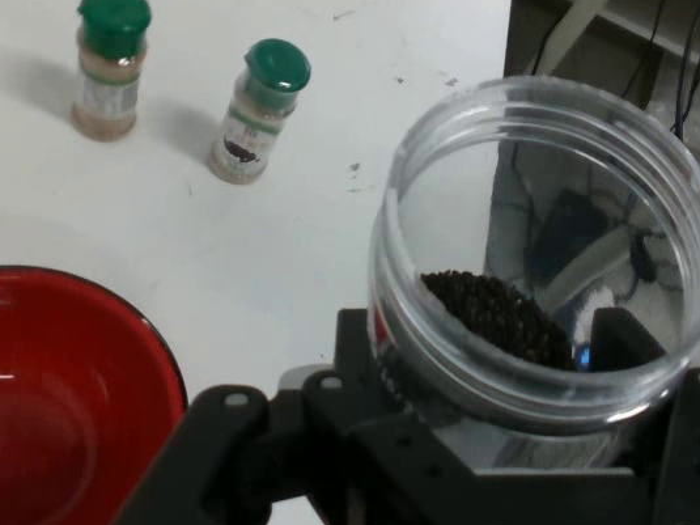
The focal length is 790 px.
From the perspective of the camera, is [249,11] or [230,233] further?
[249,11]

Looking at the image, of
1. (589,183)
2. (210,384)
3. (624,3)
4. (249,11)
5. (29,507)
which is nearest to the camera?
(589,183)

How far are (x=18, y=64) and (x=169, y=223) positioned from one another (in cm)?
14.1

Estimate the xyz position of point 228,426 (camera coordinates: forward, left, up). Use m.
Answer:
(0.132, 0.020, -0.027)

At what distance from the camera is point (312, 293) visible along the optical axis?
1.661 feet

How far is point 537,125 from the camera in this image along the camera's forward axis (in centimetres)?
17.9

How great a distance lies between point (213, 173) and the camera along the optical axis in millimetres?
520

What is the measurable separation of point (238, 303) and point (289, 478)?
0.35 meters

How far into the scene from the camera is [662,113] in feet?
5.00

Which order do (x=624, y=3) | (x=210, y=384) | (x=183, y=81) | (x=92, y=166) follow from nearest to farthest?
(x=210, y=384) < (x=92, y=166) < (x=183, y=81) < (x=624, y=3)

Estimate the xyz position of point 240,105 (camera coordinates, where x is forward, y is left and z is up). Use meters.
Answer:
(0.464, 0.064, 0.092)

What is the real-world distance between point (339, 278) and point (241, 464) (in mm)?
386

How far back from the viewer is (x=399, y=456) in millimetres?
113

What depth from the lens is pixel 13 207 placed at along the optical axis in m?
0.46

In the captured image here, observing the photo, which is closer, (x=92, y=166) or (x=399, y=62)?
(x=92, y=166)

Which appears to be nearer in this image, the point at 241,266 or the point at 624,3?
the point at 241,266

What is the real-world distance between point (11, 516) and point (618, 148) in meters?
0.34

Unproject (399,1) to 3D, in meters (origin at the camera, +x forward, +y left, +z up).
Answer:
(0.659, -0.041, 0.217)

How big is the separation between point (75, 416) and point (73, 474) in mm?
29

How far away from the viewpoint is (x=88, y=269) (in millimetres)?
463

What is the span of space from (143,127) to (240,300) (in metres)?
0.13

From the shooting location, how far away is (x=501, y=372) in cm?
13.4

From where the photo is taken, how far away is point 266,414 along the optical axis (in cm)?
13.9
